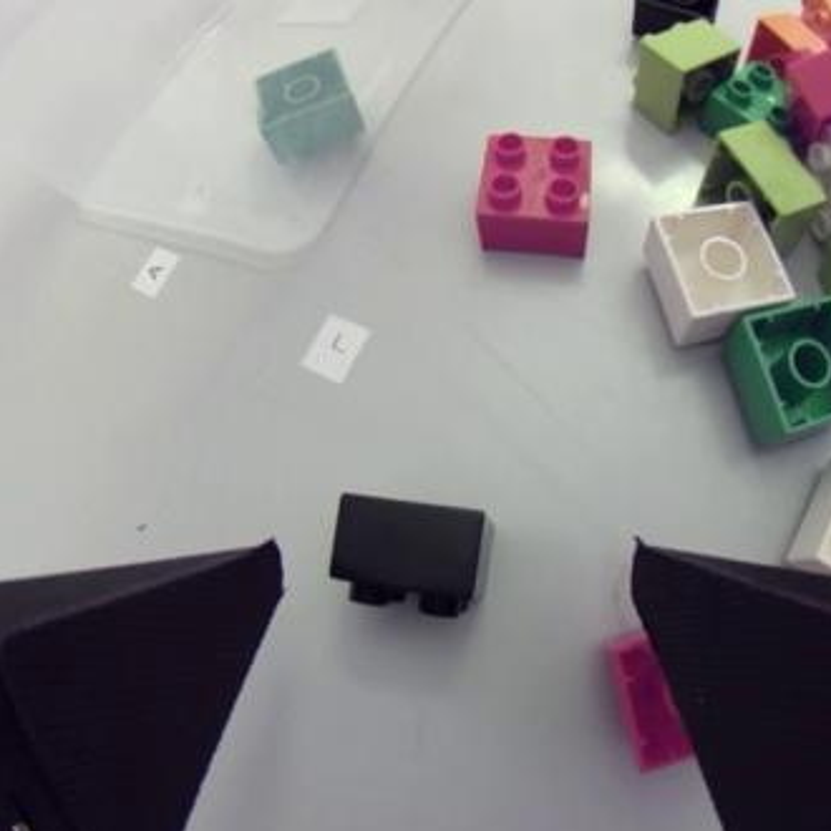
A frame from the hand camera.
**Depth to the black brick located at (411, 552), please. Give it in millimeters.**
I'd say 116 mm.

**What would you say the width of the black brick located at (411, 552) is? Give it in millimeters.**
21 mm wide.

**Measure longest side of the black brick located at (411, 552). Give it in millimeters.**
It's about 33 mm long.

